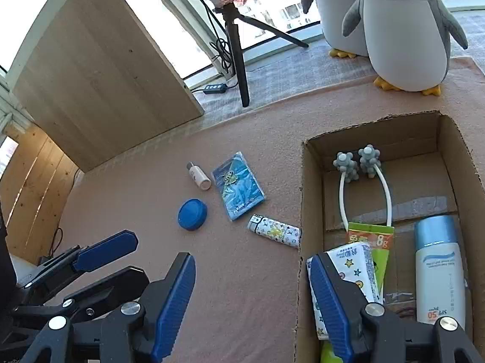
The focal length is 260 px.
Working up from the photo's lower edge, would the blue card packet at [237, 184] be met sooner than the white sunscreen bottle at [440, 278]?
a: yes
b: no
Answer: b: no
If the camera may only move in a straight line, which of the white sunscreen bottle at [440, 278] or the blue card packet at [237, 184] is the longer trip to bump?
a: the blue card packet
b: the white sunscreen bottle
Answer: a: the blue card packet
If a flashlight at the white sunscreen bottle at [440, 278] were aimed straight at the blue card packet at [237, 184], which way across the photo would its beam point, left or right?
a: right
b: left
Answer: b: left
When the white sunscreen bottle at [440, 278] is pulled away from the blue card packet at [237, 184], which side of the white sunscreen bottle at [440, 278] goes last, left or right?
a: left
b: right
Answer: a: left
Adding atmospheric haze in post, where far objects fade toward gray, which of the blue card packet at [237, 184] or the white sunscreen bottle at [440, 278] would keep more of its original color?
a: the blue card packet
b: the white sunscreen bottle
Answer: b: the white sunscreen bottle
